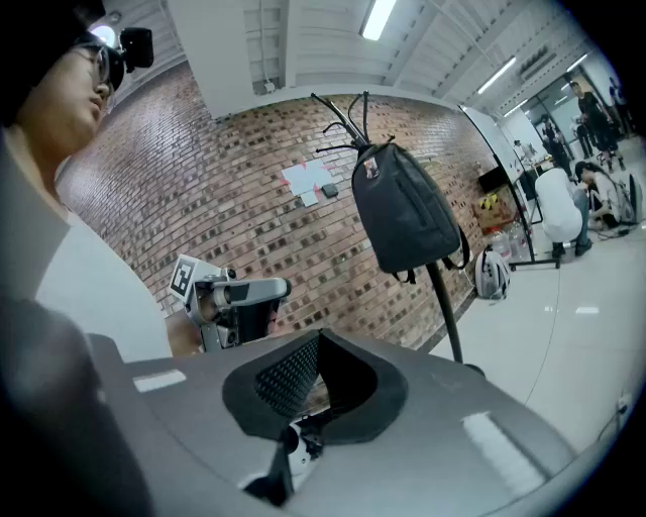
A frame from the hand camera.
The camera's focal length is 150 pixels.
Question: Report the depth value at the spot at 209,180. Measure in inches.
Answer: 32.9 in

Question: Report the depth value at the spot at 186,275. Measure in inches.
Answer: 6.8 in

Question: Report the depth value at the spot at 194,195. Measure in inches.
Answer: 31.8 in

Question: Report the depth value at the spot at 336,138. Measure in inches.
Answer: 40.8 in

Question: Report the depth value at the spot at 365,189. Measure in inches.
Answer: 19.8 in

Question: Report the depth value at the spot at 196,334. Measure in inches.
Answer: 7.1 in

